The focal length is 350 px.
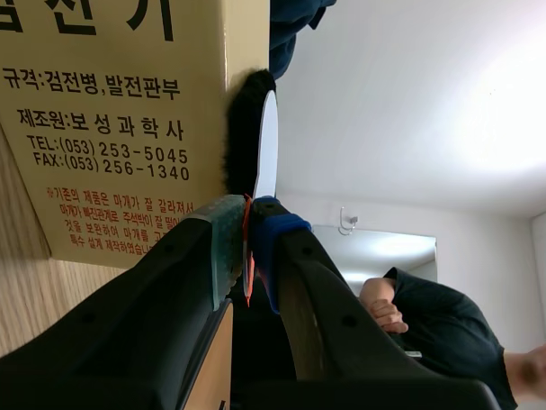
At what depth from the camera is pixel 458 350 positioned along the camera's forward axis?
846 mm

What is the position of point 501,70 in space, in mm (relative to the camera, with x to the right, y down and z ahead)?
(820, -481, 1220)

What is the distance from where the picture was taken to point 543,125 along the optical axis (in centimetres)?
145.5

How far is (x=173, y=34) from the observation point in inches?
4.76

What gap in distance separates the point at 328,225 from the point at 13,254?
97.74 inches

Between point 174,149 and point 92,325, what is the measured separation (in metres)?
0.09

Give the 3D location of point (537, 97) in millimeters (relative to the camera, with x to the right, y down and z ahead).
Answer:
(1022, -414, 1312)

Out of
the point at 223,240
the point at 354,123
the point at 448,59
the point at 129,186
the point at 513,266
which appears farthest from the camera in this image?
the point at 513,266

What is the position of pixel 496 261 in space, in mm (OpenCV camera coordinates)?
(1512, 385, 2331)

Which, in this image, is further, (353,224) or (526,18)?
(353,224)

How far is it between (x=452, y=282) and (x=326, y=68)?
1747 mm

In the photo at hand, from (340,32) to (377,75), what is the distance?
25.3cm

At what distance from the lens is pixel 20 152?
0.524ft

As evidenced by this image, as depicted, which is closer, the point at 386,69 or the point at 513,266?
the point at 386,69

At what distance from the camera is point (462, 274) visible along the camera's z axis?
2.34 metres

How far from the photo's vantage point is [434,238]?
2437mm

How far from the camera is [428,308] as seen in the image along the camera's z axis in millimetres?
906

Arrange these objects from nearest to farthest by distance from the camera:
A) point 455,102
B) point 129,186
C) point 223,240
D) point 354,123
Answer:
point 223,240 < point 129,186 < point 455,102 < point 354,123

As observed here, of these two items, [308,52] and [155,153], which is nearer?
[155,153]

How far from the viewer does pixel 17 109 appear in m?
0.15

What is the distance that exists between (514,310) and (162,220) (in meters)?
2.71

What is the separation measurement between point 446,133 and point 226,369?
4.777ft

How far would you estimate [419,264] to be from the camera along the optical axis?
262.7 centimetres
